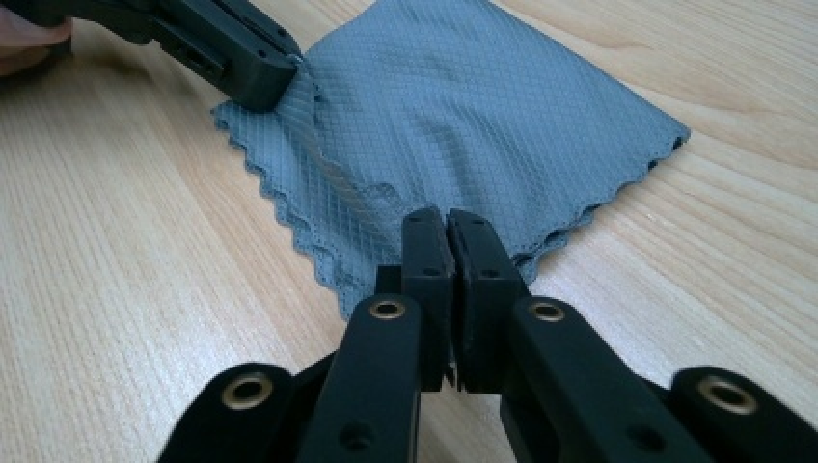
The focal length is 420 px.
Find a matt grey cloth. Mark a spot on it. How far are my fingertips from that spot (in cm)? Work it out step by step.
Where the fingertips would meet: pixel (441, 255), depth ≈ 11.2 cm
Matt grey cloth: pixel (444, 110), depth ≈ 13.7 cm
Ahead = object depth − fingertip depth = 13.7 − 11.2 = 2.5 cm
Right of the fingertips ≈ 0.3 cm
Down from the fingertips ≈ -4.6 cm
Distance = √(ahead² + right² + down²) = √(2.5² + 0.3² + (-4.6)²) = 5.2 cm
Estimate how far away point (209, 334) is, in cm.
11.4
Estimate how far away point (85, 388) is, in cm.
10.8
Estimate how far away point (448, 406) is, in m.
0.100
